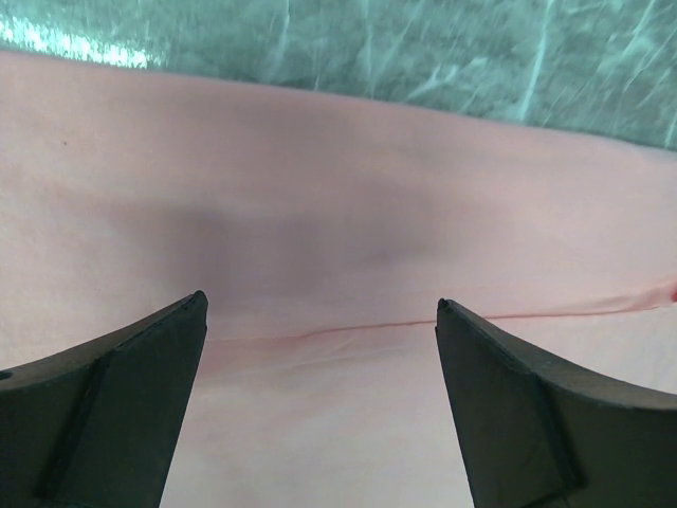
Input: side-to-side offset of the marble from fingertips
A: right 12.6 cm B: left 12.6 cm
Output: A
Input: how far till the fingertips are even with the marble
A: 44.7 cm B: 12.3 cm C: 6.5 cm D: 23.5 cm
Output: B
